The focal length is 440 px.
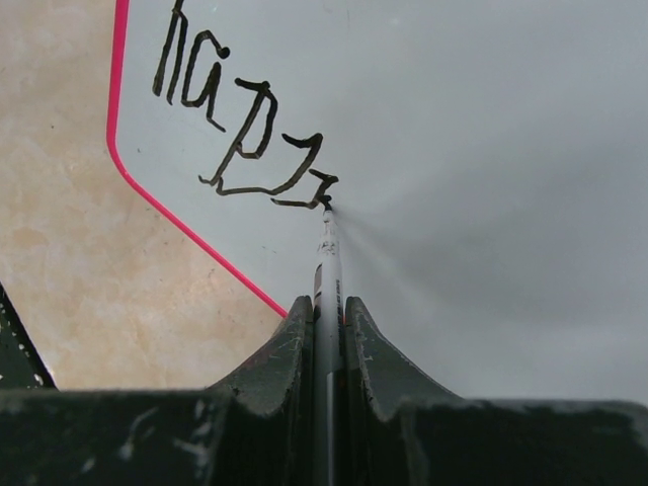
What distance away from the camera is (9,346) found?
29.5cm

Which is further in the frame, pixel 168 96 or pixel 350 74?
pixel 168 96

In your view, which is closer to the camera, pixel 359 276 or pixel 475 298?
pixel 475 298

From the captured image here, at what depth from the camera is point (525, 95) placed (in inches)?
5.12

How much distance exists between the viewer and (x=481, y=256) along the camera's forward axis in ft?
0.551

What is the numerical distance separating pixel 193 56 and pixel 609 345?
0.201m

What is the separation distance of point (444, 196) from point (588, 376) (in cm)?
9.6

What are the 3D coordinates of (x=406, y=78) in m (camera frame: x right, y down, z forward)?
(0.028, -0.055, 0.145)

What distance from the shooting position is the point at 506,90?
13.2cm

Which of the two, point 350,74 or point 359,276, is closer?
point 350,74

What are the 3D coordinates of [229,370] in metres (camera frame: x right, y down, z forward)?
(-0.062, 0.083, 0.289)

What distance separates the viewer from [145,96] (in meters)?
0.213

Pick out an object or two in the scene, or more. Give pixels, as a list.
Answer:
- marker (327, 252)

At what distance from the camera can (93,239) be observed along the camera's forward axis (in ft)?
0.969

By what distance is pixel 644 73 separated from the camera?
111 mm

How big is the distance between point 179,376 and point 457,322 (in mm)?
190

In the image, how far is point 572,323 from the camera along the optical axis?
16.3 centimetres

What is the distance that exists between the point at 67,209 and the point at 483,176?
0.269m
